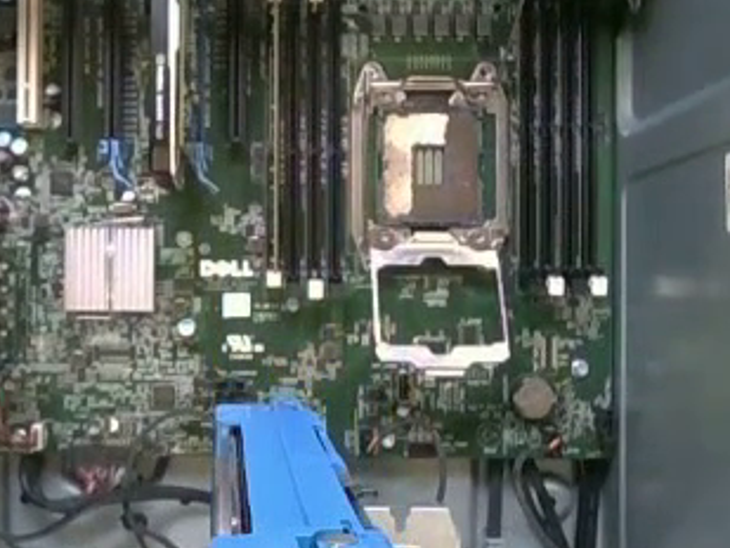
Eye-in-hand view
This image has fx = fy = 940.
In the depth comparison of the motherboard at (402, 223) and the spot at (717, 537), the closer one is the spot at (717, 537).
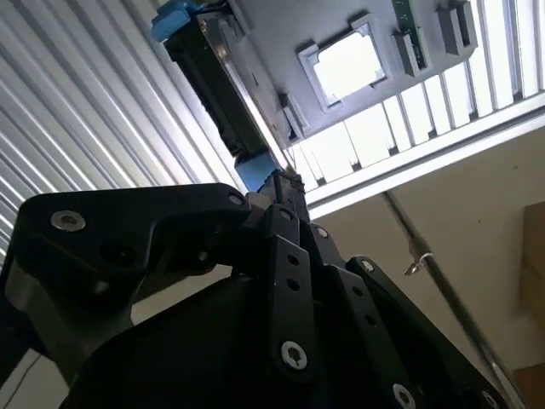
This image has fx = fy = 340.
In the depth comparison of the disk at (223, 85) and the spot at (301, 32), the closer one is the disk at (223, 85).
